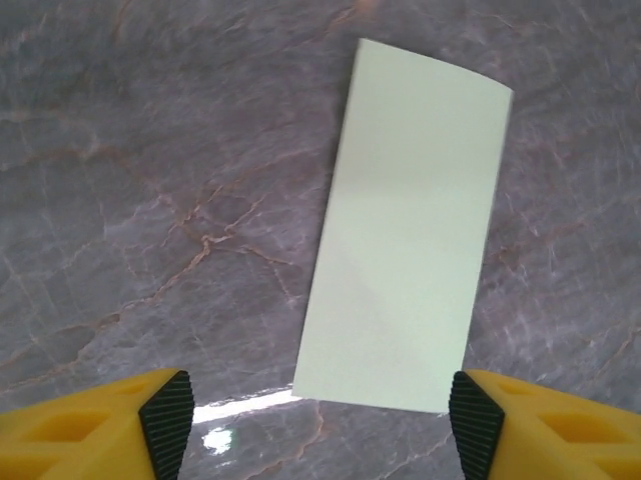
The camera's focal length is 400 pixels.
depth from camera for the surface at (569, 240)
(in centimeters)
Roughly 25.2 centimeters.

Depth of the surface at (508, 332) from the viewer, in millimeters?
Roughly 246 millimeters.

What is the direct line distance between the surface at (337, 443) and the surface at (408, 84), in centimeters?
Roughly 20.5 centimeters.

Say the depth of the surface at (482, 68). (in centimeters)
Roughly 22.7 centimeters.

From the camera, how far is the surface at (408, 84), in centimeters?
Roughly 21.6 centimeters.

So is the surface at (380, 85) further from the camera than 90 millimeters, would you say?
Yes.

